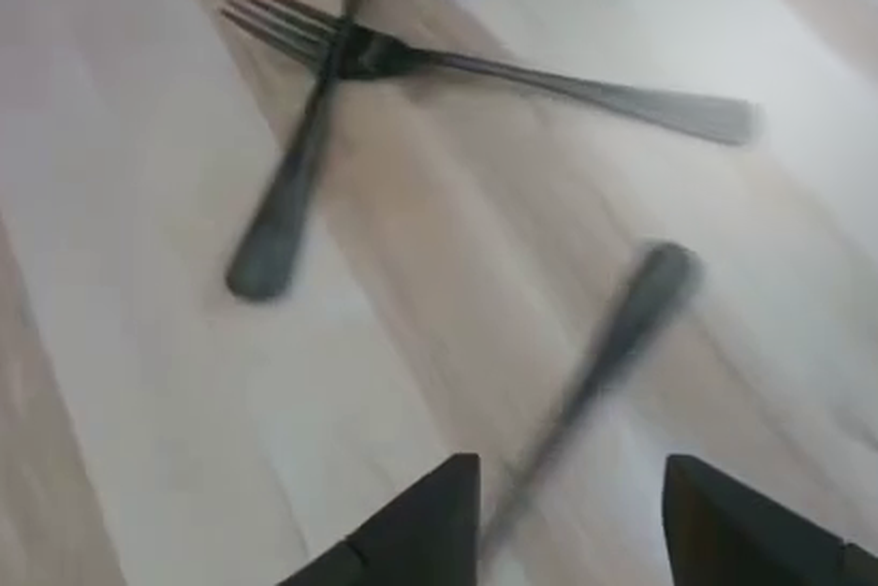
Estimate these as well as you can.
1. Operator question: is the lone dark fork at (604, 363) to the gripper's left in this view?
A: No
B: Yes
A
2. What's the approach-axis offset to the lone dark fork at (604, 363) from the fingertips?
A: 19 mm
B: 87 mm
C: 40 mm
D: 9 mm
B
